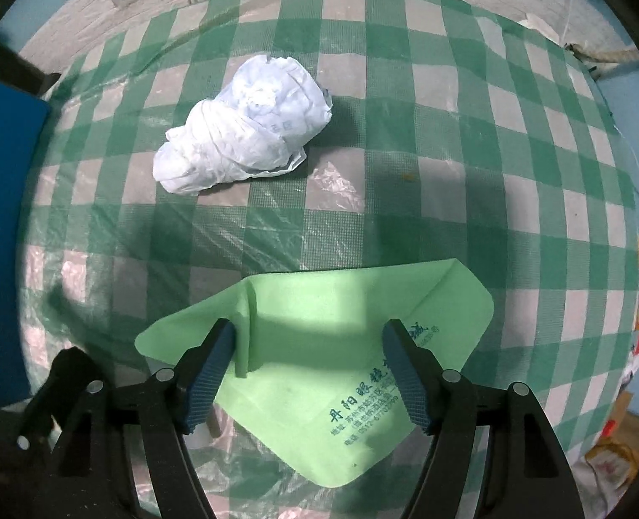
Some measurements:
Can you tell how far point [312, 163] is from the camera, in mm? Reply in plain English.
Around 119 mm.
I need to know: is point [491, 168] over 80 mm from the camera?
Yes.
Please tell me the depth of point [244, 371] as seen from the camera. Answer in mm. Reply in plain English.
114 mm.
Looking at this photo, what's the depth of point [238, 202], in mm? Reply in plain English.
Its depth is about 118 mm.
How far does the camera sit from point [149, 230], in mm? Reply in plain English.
Depth: 117 mm.
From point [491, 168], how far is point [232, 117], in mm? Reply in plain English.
That's roughly 136 mm.
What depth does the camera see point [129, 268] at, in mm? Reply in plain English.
I'd estimate 117 mm.
